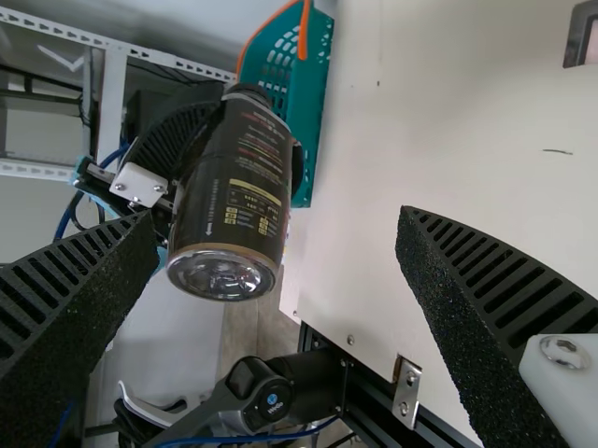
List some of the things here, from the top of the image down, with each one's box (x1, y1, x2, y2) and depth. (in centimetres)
- teal plastic basket: [239, 2, 334, 207]; 58.7 cm
- white metal shelving rack: [0, 7, 236, 181]; 101.0 cm

